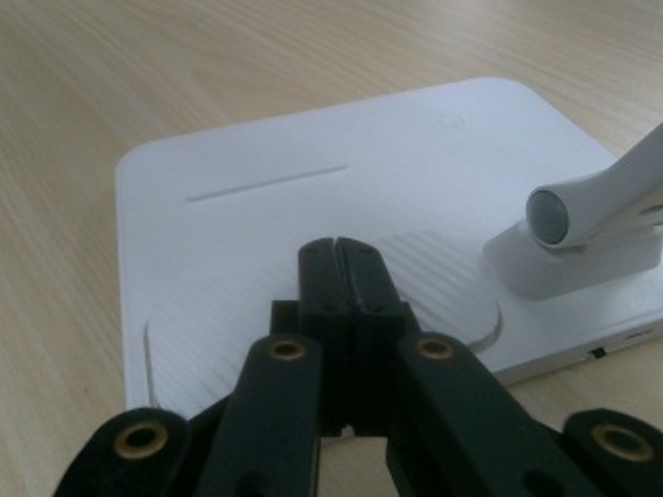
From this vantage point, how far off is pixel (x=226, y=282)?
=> It's 11.5 centimeters away.
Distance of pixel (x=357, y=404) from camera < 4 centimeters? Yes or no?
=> No
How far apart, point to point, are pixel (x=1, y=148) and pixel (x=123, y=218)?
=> That's roughly 8.7 centimeters.
